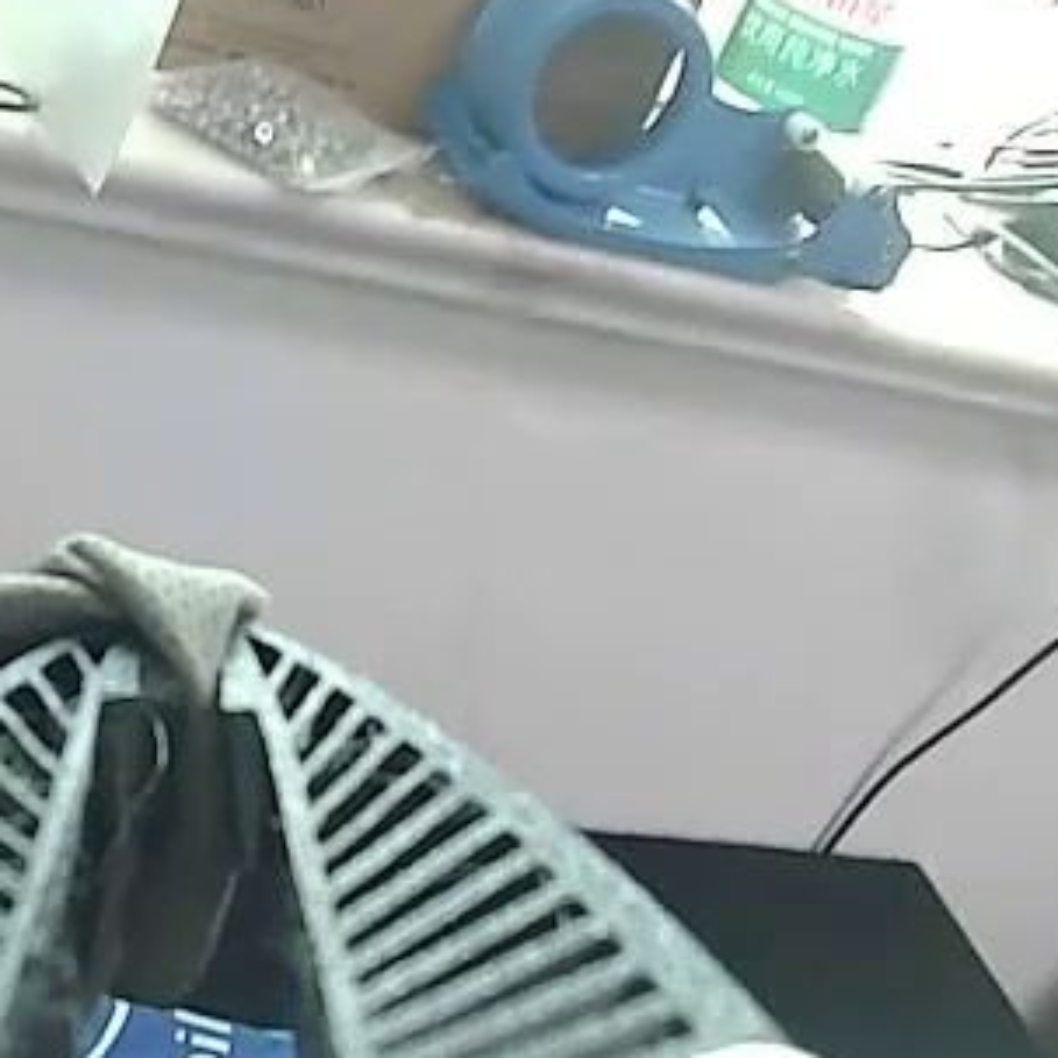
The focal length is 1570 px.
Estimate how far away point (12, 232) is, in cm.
48.7
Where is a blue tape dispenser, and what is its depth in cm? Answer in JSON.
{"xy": [728, 190], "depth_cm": 50.9}
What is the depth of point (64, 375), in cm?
51.7
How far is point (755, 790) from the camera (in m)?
0.65
